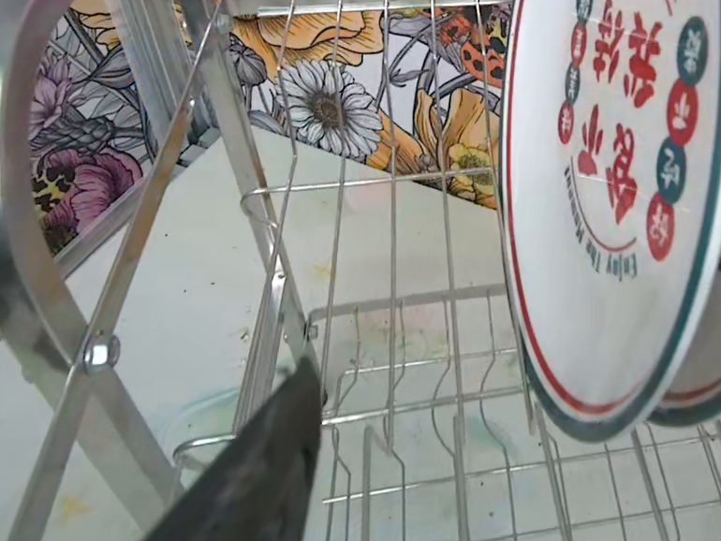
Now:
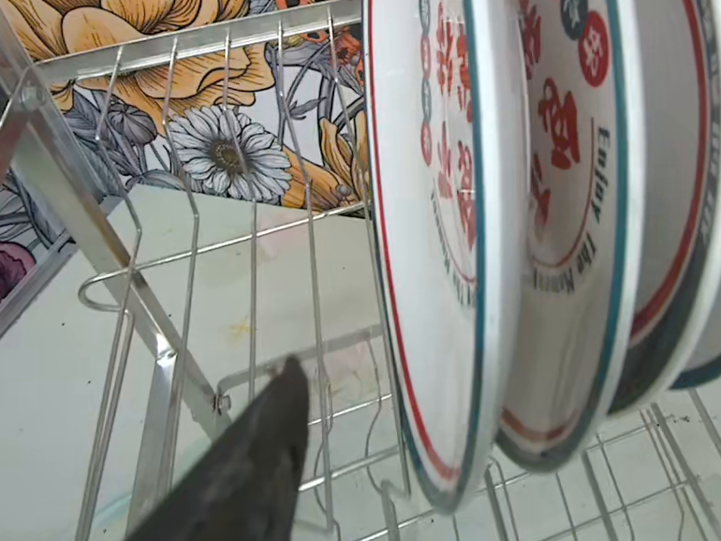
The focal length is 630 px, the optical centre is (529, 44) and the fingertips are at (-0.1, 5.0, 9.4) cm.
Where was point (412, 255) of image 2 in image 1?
[539, 222]
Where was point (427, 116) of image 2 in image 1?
[571, 98]
